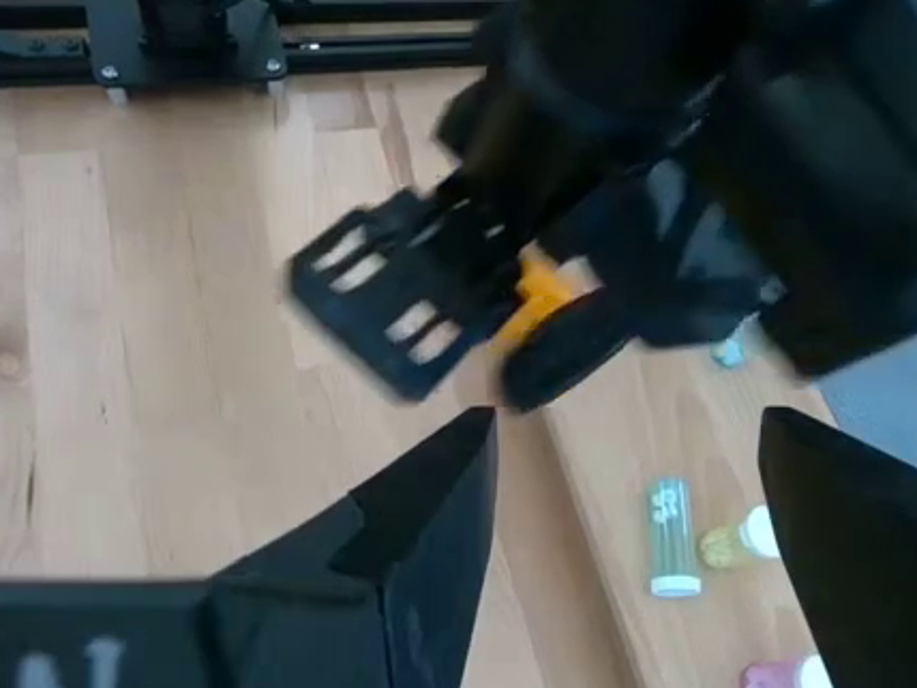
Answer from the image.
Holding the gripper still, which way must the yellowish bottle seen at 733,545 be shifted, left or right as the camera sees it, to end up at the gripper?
Left
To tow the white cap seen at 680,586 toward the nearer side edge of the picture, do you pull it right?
Yes
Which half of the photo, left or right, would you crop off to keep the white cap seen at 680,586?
Left
